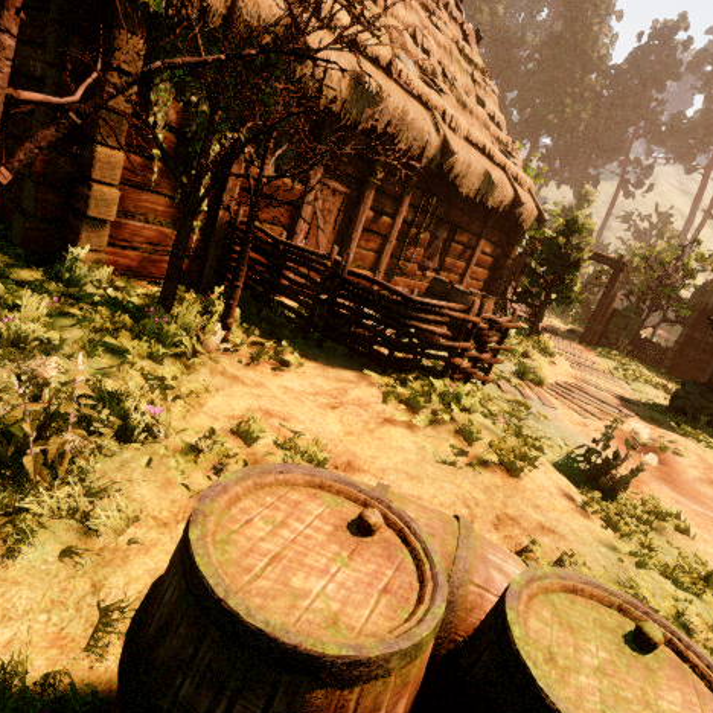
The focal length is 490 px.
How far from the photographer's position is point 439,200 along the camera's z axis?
1044 cm

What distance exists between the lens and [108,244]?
589 centimetres

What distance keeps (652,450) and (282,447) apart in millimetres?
6494

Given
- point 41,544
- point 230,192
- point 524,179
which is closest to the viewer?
point 41,544

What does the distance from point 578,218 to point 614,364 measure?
19.1 feet

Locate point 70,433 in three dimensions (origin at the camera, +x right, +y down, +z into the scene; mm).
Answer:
(-1458, 396, 2539)

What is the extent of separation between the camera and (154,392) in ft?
12.2

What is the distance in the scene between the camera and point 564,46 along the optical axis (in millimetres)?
52156

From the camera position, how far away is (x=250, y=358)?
16.6 ft

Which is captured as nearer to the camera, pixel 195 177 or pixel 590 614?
pixel 590 614

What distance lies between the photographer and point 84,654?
1.76 meters

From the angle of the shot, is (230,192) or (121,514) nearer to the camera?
(121,514)

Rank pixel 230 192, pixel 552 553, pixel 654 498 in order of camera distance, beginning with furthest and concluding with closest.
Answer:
pixel 230 192 → pixel 654 498 → pixel 552 553

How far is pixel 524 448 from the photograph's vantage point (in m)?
4.77

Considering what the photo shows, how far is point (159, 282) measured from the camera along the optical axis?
6.62 m

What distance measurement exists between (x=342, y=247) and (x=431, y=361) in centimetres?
286

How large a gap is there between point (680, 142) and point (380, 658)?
6789 centimetres

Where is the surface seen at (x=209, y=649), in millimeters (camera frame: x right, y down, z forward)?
(-278, 558, 927)

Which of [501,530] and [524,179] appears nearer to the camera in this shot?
[501,530]

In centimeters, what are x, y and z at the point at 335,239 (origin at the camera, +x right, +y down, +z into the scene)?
(-36, -212, 893)

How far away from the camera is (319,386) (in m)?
4.98

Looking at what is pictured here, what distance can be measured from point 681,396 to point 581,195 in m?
34.2

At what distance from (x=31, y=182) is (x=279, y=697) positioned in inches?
234
